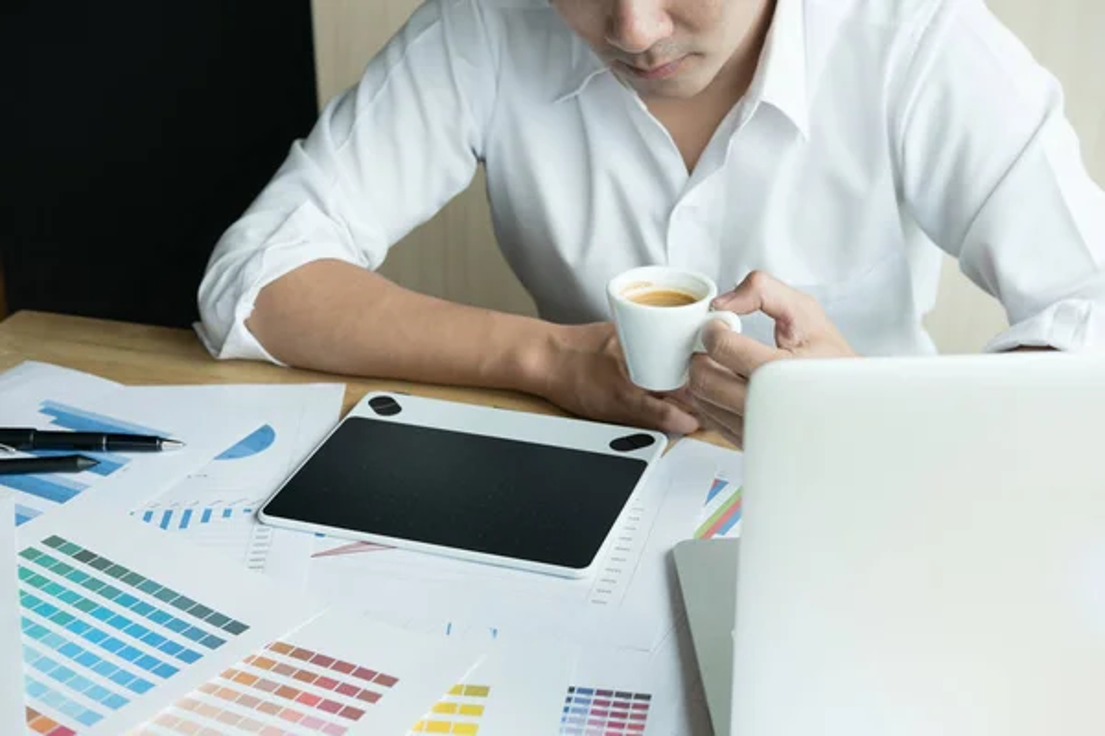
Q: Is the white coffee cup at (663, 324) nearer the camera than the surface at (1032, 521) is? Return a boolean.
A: False
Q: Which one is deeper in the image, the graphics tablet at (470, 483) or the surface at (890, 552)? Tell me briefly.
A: My answer is the graphics tablet at (470, 483).
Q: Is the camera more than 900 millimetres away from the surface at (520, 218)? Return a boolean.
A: True
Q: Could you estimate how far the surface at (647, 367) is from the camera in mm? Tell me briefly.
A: 1118 millimetres.
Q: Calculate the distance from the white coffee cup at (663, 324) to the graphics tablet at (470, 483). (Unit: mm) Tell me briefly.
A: Roughly 164 millimetres in a straight line.
